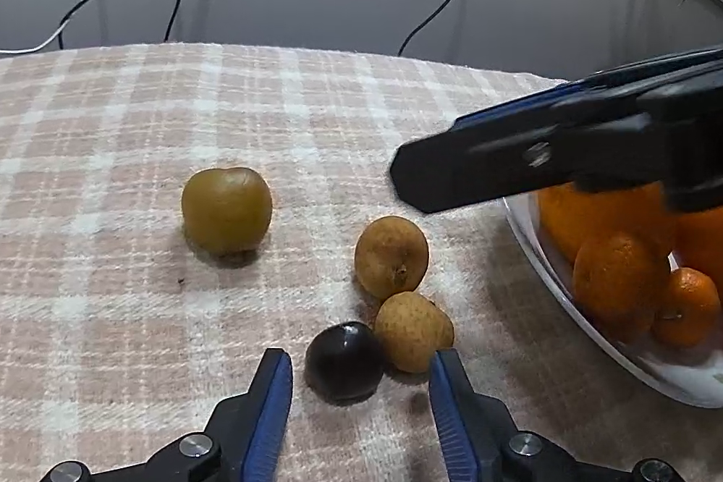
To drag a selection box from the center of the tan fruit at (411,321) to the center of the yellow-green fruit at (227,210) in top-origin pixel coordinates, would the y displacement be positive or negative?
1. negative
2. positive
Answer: 1.
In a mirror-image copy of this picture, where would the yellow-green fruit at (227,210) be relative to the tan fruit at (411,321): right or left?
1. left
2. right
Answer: 2.
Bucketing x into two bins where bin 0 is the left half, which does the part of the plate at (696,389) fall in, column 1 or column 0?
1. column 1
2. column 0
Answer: 1.
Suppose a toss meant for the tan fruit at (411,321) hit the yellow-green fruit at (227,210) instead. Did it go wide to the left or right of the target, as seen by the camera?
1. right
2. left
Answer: 2.
